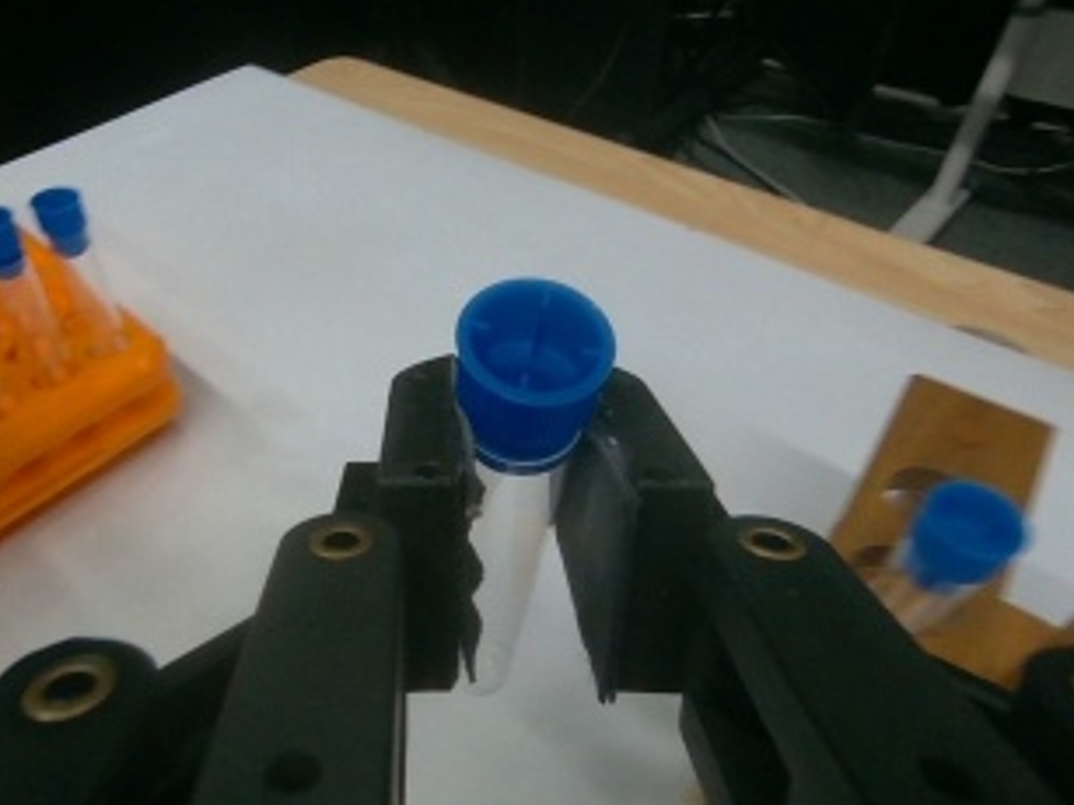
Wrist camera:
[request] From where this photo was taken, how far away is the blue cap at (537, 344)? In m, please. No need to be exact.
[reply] Approximately 0.07 m
